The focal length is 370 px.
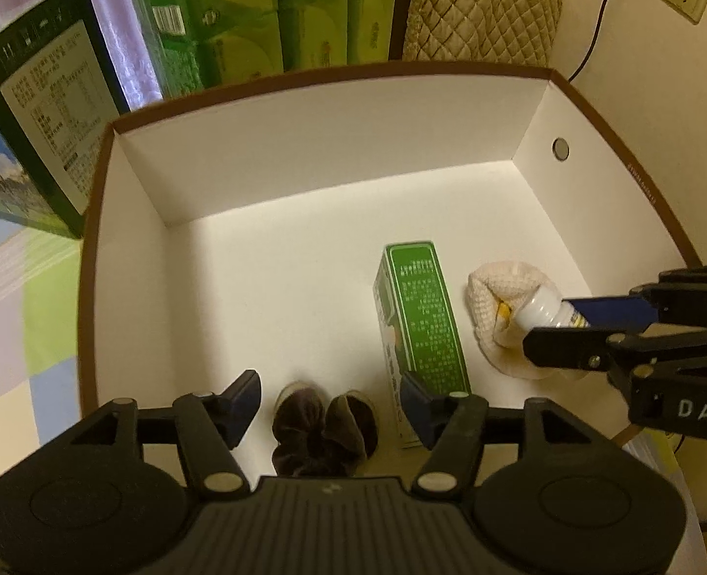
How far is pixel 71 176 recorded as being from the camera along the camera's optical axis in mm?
228

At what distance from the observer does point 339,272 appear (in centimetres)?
26.8

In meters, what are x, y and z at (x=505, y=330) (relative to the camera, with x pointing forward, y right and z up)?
(0.218, 0.097, -0.027)

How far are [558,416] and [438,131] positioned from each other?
25.3 centimetres

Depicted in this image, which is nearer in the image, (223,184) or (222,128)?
(222,128)

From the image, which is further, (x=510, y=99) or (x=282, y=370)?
(x=510, y=99)

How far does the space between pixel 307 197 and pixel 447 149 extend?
0.131 meters

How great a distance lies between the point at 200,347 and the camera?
0.233m

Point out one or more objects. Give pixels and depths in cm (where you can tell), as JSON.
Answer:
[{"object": "box", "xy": [340, 140], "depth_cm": 25.4}, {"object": "dark scrunchie", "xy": [322, 434]}]

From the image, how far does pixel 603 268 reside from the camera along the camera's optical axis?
0.256 meters

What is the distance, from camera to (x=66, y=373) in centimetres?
21.1

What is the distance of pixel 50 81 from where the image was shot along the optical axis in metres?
0.164

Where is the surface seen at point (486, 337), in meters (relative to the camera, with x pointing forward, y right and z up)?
(0.232, 0.089, -0.033)

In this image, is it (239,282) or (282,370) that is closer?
(282,370)

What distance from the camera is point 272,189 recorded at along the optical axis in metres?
0.279

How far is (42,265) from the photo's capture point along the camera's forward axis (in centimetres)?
24.8

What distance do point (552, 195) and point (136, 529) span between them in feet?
1.180
